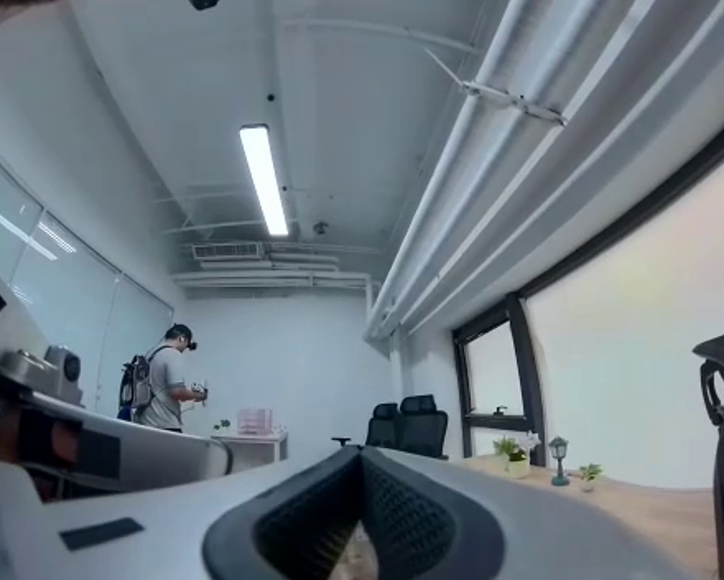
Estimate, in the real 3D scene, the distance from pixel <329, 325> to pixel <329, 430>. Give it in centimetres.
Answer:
Approximately 142.1 centimetres
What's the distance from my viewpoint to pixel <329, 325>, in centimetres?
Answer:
Approximately 341.7 centimetres
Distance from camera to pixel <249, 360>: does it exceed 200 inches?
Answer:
No
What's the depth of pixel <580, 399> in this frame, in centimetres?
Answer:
Approximately 98.8 centimetres
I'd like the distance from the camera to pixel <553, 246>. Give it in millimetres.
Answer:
Approximately 1045 millimetres
